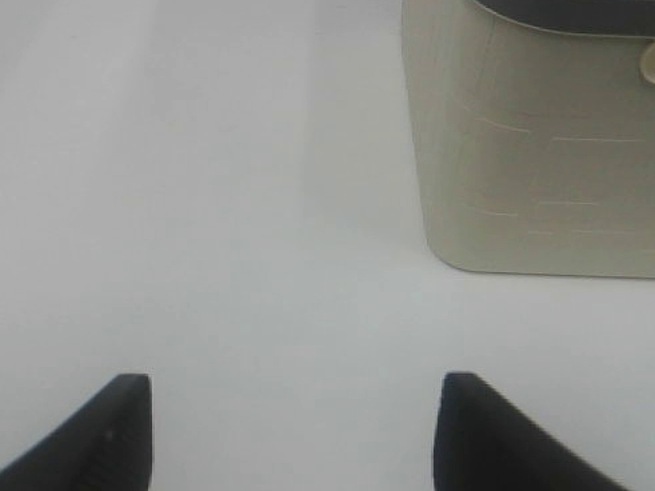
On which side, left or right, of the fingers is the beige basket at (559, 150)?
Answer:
That's right.
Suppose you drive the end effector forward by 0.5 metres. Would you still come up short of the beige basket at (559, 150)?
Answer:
No
